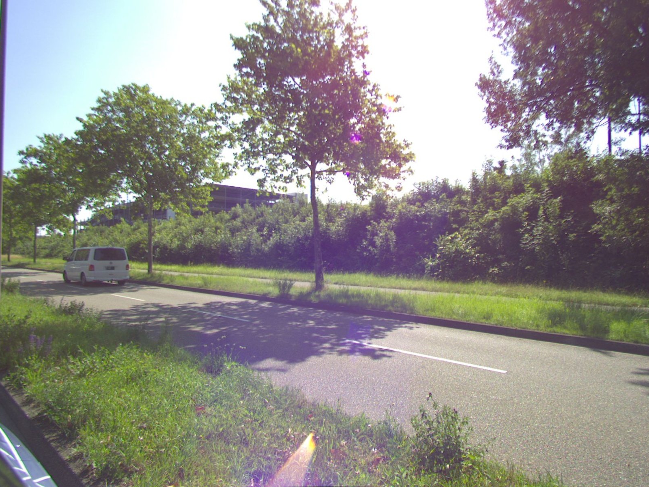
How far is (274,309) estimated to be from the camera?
12.0m

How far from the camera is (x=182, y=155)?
26.8m

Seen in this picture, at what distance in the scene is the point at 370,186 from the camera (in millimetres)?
17146

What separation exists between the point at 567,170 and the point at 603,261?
6454 millimetres

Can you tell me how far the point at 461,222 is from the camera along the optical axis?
26.7 meters

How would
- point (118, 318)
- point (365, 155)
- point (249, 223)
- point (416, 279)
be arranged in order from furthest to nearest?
1. point (249, 223)
2. point (416, 279)
3. point (365, 155)
4. point (118, 318)

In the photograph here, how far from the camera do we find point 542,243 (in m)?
19.9

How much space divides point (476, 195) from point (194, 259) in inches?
1081

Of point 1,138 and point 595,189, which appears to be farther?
point 595,189

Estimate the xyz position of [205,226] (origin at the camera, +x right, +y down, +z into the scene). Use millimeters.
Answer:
(-14174, -1966, 48376)

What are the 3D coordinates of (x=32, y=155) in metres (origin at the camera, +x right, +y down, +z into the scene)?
(-23.45, -6.90, 32.76)

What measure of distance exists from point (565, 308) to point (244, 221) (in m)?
38.1

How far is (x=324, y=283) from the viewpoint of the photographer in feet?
47.6

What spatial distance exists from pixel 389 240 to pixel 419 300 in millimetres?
14601

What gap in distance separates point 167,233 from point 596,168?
155 ft

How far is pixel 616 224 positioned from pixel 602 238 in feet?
2.54

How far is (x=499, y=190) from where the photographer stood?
2607 cm

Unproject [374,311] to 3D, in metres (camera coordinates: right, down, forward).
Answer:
(1.34, 1.77, 10.76)

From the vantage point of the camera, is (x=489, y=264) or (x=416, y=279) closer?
(x=489, y=264)

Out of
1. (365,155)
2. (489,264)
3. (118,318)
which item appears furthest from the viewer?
(489,264)

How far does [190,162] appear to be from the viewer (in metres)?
25.8

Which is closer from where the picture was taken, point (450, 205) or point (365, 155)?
point (365, 155)

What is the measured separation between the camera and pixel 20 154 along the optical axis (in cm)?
3302
